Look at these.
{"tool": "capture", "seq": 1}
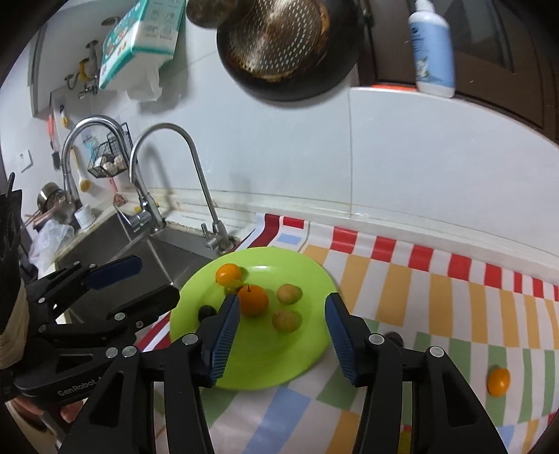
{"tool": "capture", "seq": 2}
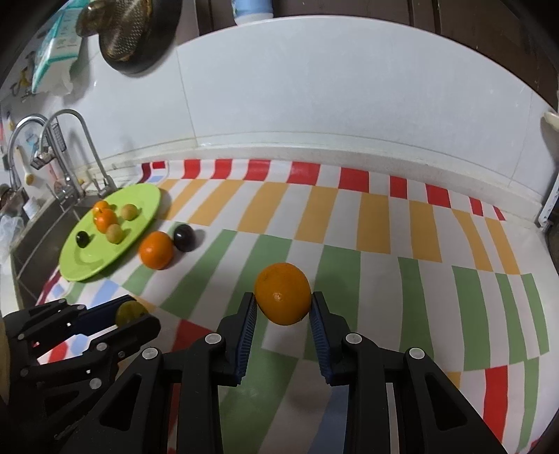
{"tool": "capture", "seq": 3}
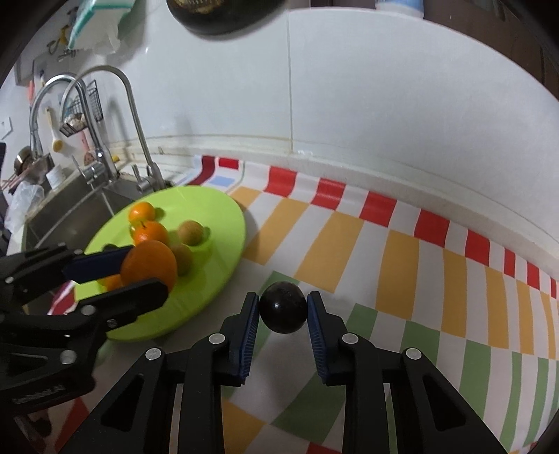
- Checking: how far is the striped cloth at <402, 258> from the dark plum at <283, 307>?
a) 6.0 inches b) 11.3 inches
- a)
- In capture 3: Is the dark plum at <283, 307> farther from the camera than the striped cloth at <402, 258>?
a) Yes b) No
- b)
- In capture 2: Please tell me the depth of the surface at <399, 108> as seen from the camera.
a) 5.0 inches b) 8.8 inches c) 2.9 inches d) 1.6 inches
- b)
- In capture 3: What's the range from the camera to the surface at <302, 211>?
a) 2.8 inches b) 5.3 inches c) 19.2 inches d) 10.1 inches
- d)
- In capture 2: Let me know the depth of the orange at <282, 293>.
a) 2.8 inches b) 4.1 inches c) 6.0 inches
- b)
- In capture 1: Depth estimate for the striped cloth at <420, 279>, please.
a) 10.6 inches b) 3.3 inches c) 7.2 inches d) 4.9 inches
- a)
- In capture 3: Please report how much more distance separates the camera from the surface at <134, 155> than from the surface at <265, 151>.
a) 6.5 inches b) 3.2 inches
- a)
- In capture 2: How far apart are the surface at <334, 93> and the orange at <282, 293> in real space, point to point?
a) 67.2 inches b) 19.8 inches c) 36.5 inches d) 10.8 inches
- d)
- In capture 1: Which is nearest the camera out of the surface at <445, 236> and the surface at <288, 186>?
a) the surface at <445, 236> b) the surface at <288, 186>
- a)
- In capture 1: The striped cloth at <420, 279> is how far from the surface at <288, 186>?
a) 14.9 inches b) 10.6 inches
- b)
